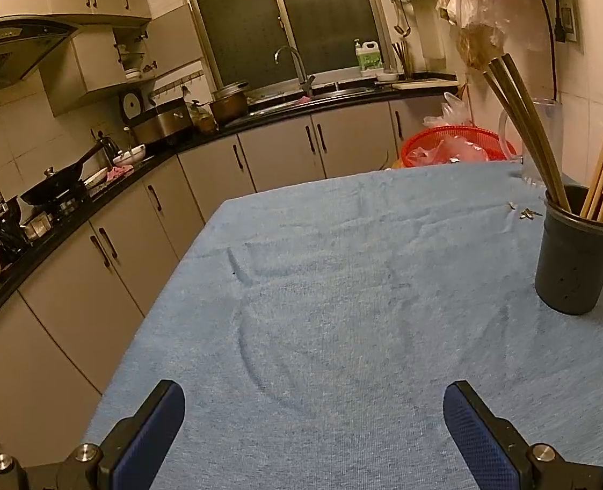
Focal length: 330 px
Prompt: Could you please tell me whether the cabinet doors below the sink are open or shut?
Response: Shut

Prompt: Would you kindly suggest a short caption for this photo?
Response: Blue cloth-covered table in a kitchen

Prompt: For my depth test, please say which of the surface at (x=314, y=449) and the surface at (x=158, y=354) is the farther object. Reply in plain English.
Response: The surface at (x=158, y=354).

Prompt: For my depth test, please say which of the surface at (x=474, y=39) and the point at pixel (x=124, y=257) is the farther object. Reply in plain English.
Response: I'd go with the point at pixel (x=124, y=257).

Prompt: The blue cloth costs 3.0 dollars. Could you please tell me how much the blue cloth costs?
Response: The blue cloth costs 3.0 dollars.

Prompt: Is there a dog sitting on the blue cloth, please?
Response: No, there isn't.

